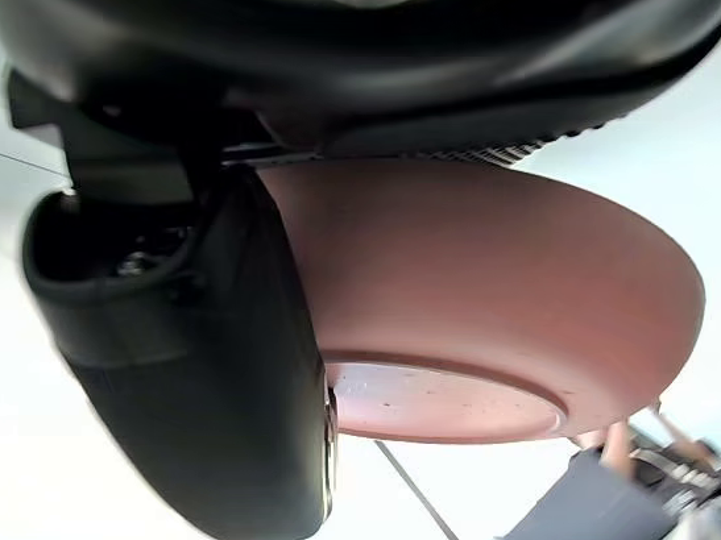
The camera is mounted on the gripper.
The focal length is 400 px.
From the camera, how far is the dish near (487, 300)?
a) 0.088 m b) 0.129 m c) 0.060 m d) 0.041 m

a

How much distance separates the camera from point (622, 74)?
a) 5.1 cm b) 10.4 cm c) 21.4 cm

a

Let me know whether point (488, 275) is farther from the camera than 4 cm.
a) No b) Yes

b

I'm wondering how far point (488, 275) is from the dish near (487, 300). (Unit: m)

0.006 m

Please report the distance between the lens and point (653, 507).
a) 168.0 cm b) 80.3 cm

b

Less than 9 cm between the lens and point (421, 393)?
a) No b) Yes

a

